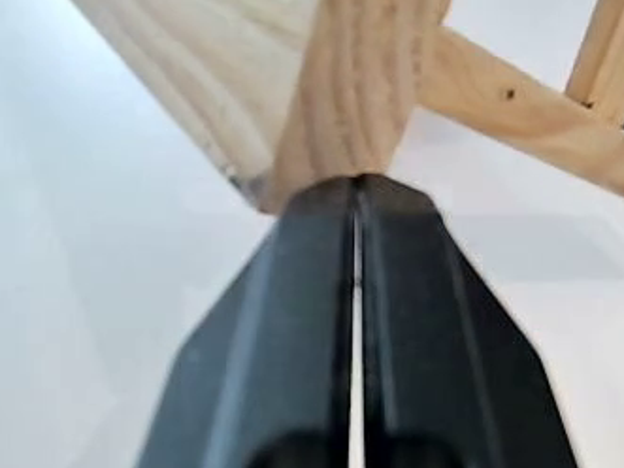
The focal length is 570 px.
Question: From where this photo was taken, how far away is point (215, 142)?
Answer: 115 mm

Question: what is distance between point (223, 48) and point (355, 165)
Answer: 34 mm

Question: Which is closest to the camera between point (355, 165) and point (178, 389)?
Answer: point (178, 389)

